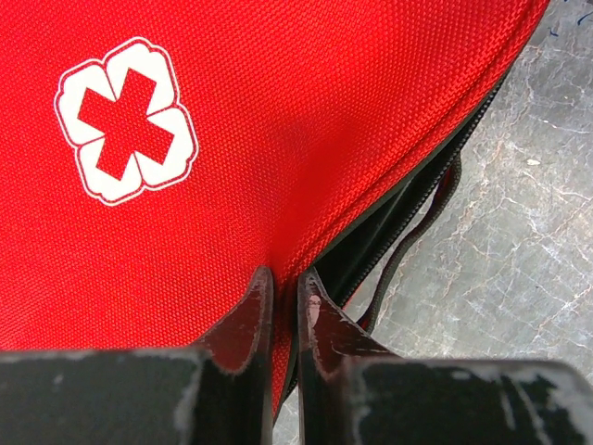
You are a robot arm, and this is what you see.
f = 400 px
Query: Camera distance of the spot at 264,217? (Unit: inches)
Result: 5.7 inches.
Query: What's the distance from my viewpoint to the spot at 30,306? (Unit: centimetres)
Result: 17.0 centimetres.
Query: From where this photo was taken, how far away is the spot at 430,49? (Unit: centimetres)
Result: 11.6 centimetres.
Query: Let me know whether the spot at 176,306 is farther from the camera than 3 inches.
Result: Yes.
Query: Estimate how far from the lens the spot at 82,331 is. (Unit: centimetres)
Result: 16.7 centimetres.
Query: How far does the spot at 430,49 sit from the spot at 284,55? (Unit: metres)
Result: 0.046 metres.
